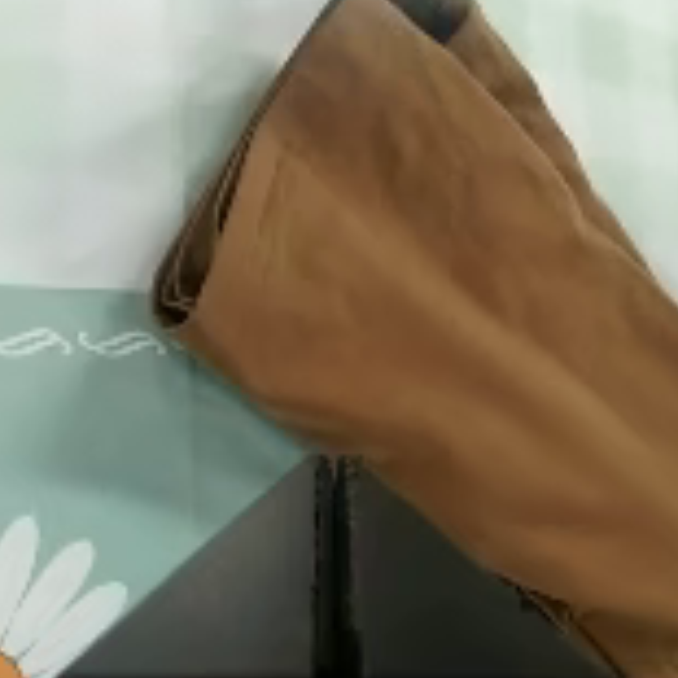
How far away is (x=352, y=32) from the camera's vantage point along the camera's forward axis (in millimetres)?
404

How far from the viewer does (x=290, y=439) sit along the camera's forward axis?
39.9cm

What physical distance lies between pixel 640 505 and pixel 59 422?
0.273 m

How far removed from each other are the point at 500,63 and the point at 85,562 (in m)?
0.277

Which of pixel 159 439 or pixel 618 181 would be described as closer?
pixel 159 439

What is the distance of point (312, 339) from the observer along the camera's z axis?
0.391m

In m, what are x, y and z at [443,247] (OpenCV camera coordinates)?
(0.043, -0.038, 0.434)

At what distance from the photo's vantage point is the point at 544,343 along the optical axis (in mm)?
463

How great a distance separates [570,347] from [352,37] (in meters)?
0.171

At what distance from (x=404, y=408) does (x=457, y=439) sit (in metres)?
0.029

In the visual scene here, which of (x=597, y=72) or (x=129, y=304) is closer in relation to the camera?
(x=129, y=304)

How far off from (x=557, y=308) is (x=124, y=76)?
0.214m

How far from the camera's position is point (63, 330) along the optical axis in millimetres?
350

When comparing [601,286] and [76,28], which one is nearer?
[76,28]

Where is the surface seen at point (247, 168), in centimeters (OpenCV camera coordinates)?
(-3.3, -6.2, 38.0)

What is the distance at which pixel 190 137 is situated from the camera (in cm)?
38.6

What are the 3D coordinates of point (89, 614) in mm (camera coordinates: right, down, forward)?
(-82, 90, 345)

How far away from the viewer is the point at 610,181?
0.526m

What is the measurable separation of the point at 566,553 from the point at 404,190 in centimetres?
17.3

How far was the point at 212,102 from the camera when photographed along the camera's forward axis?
15.48 inches

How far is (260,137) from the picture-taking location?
0.386 meters
